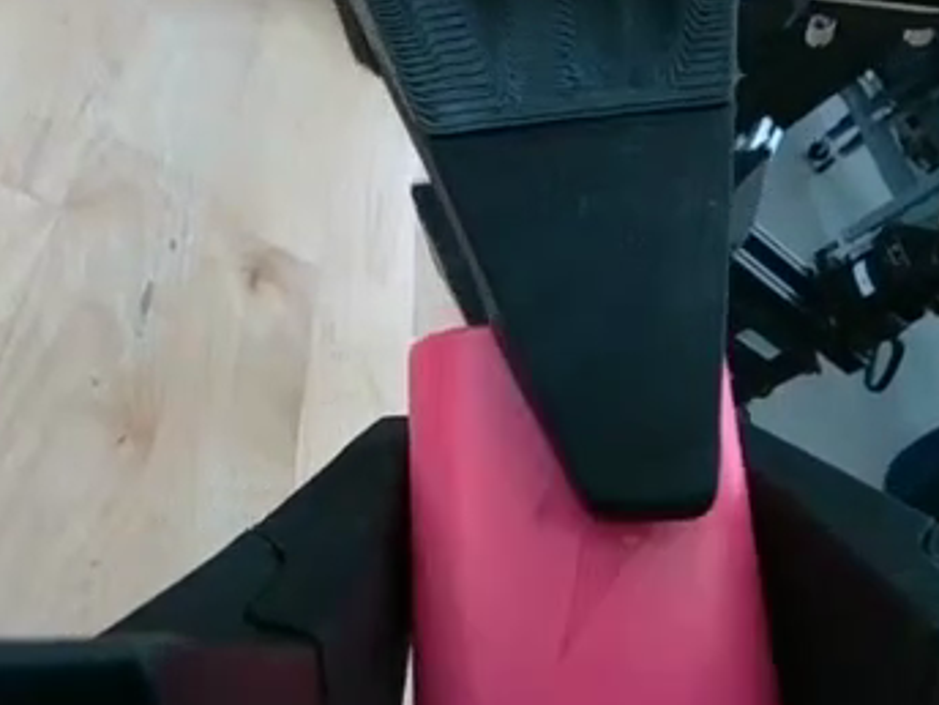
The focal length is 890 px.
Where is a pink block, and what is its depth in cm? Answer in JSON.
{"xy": [590, 635], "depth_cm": 7.4}
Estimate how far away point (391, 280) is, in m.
0.371
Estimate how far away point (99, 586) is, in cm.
21.9
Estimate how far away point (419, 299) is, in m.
0.376
